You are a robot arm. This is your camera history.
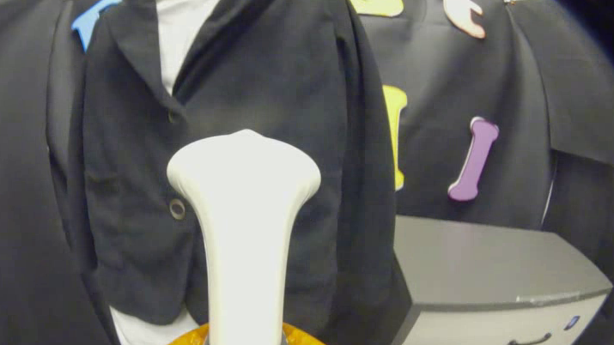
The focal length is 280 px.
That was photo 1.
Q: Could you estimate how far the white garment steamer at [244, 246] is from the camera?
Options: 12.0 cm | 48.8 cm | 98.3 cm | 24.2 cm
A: 12.0 cm
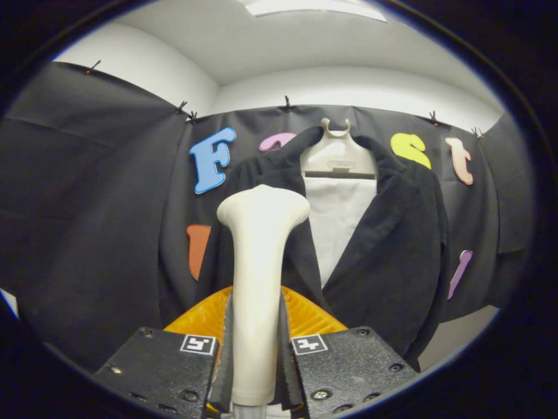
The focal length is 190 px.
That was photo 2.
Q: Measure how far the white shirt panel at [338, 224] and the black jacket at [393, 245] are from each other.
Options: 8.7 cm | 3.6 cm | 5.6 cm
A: 8.7 cm
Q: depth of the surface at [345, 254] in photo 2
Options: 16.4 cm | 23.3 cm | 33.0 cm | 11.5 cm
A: 23.3 cm
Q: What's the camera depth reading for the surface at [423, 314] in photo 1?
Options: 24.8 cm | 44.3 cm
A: 24.8 cm
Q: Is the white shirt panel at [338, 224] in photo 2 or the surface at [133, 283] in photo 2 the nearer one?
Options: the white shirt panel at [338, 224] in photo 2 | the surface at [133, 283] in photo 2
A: the white shirt panel at [338, 224] in photo 2
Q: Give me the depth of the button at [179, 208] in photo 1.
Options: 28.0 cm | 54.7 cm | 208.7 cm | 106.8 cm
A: 28.0 cm
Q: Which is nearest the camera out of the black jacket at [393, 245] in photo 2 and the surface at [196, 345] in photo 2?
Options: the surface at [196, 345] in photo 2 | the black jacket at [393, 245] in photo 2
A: the surface at [196, 345] in photo 2
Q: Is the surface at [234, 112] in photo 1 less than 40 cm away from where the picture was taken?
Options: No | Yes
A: Yes
